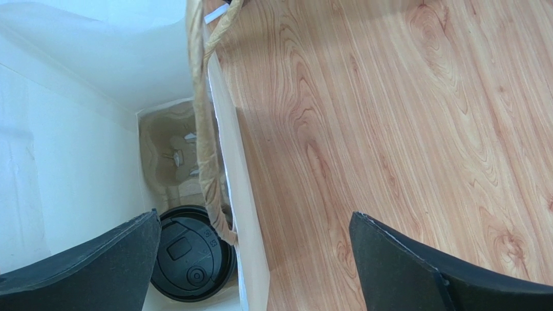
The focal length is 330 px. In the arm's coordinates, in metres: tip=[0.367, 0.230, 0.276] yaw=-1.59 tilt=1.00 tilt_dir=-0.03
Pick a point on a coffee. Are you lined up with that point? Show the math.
Coffee: pixel (192, 265)
Where the gripper would land if lowered vertically: (254, 221)
Offset right in the picture ≈ -0.056 m
Offset up in the picture ≈ -0.038 m
Picture right, in the arm's axes = (cos(yaw), sin(yaw)) = (cos(-1.59), sin(-1.59)) = (-0.019, -1.000)
Picture up, in the arm's axes = (-sin(yaw), cos(yaw)) = (1.000, -0.019)
Move = offset right × picture right + offset up × picture up = -0.056 × (-0.019, -1.000) + (-0.038) × (1.000, -0.019) = (-0.037, 0.057) m
Target = tip + move = (0.367, 0.230) + (-0.037, 0.057) = (0.330, 0.287) m
Distance to move = √((-0.037)² + 0.057²) = 0.068 m
Lined up (within 0.02 m)? 0.068 ≥ 0.02, so no
